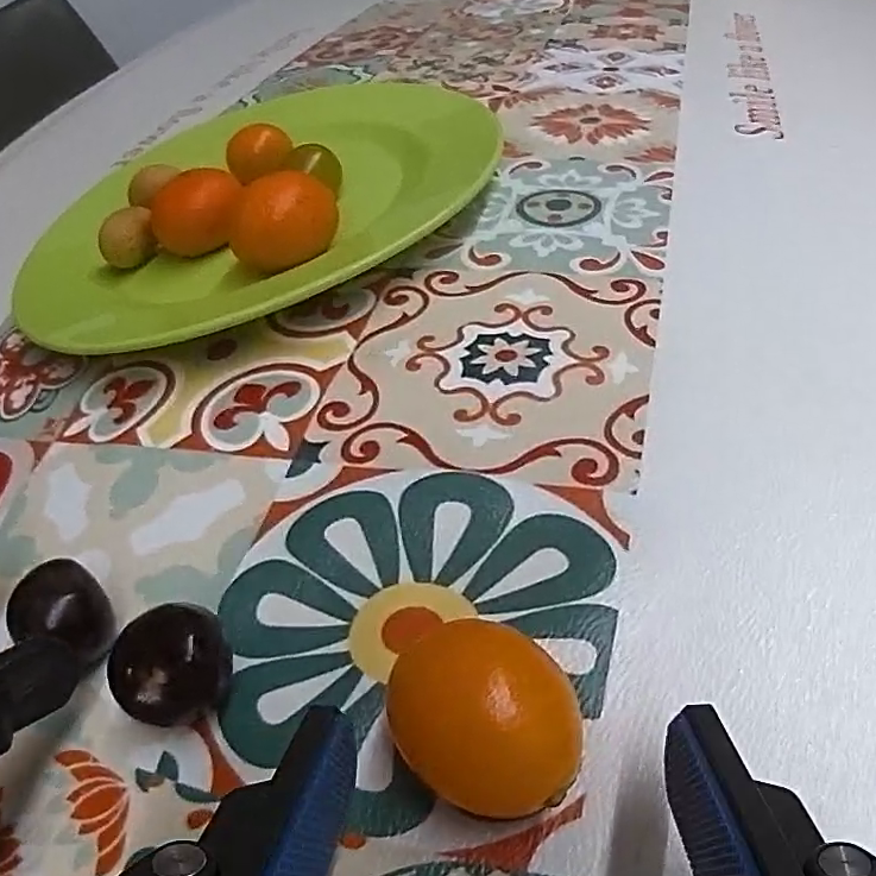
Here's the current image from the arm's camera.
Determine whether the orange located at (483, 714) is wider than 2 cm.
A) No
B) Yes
B)
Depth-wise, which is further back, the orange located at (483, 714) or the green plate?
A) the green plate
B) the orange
A)
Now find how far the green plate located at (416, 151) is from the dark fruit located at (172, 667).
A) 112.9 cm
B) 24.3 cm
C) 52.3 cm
B)
